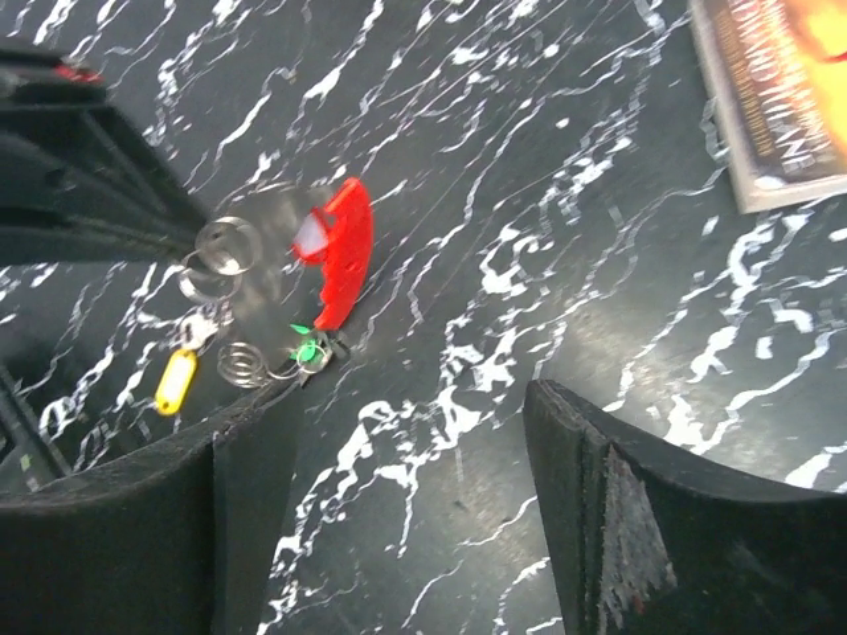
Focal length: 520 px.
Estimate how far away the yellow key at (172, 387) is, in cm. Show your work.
Real size ≈ 4.8 cm
Endpoints: (162, 412), (188, 350)
Apparent size = sqrt((188 - 162)^2 + (412 - 350)^2) = 67 px
Distance from the camera = focal length * real size / apparent size = 520 * 4.8 / 67 = 37.3 cm
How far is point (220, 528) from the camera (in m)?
0.087
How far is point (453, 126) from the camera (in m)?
0.330
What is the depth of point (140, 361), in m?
0.382
